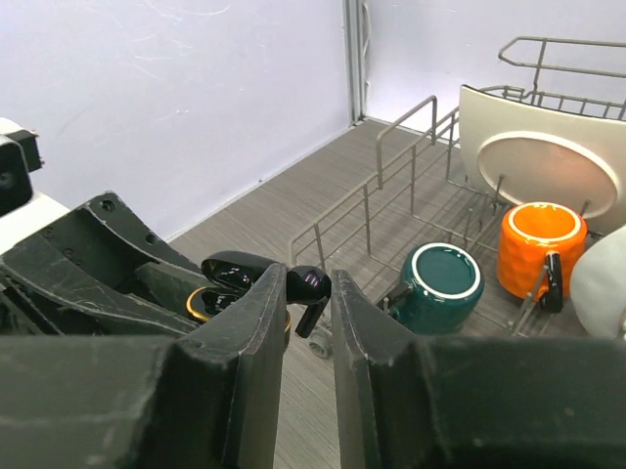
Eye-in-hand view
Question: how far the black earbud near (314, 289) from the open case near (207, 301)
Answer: 0.081 m

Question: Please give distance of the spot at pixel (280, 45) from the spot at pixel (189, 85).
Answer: 0.203 m

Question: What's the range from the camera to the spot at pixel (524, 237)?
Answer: 0.406 m

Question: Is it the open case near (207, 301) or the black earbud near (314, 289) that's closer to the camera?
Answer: the black earbud

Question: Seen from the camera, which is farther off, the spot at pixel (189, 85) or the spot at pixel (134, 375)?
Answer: the spot at pixel (189, 85)

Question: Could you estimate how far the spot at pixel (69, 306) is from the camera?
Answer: 0.181 m

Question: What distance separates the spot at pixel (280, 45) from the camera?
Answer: 0.730 m

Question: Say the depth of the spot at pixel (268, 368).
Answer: 0.102 m

